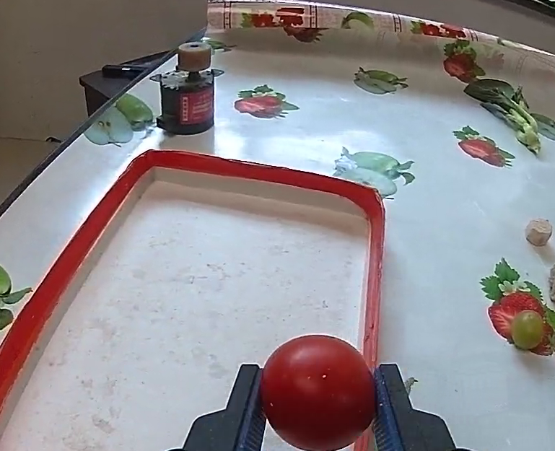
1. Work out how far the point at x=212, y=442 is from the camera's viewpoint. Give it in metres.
Around 0.085 m
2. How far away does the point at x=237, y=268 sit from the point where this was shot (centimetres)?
Around 31.3 cm
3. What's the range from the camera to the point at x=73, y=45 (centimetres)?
Around 153.1 cm
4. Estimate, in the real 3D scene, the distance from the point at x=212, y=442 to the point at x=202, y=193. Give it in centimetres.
Around 30.5 cm
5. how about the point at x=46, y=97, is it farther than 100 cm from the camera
Yep
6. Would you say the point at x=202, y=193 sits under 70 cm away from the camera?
Yep
